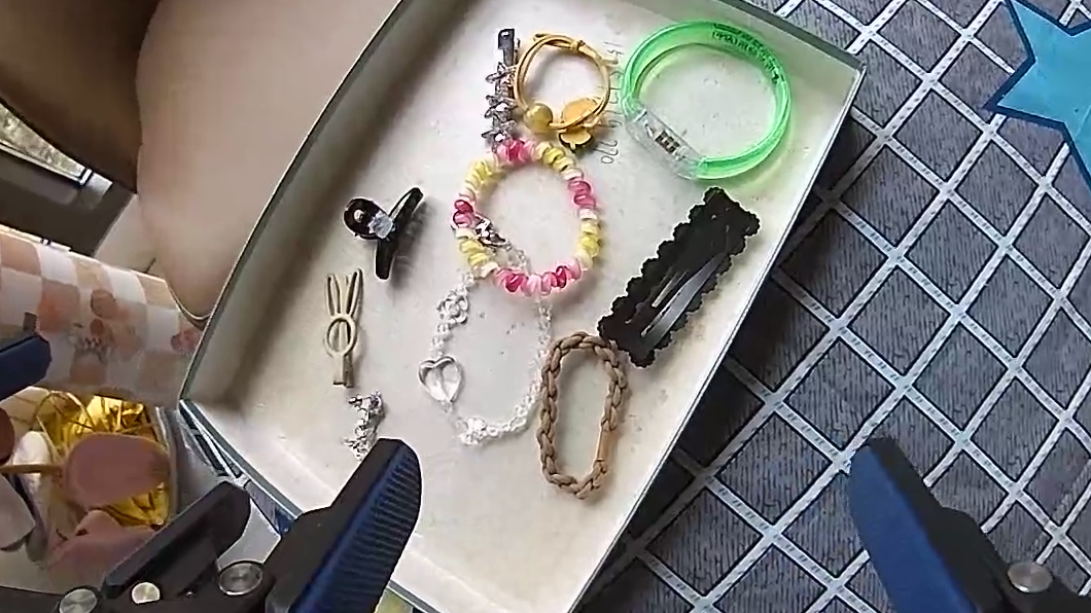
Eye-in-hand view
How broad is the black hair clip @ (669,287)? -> The breadth of the black hair clip @ (669,287) is about 27 mm.
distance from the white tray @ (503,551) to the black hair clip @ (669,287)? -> The estimated distance from the black hair clip @ (669,287) to the white tray @ (503,551) is 138 mm.
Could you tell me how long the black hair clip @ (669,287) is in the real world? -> From one end to the other, the black hair clip @ (669,287) is roughly 79 mm.
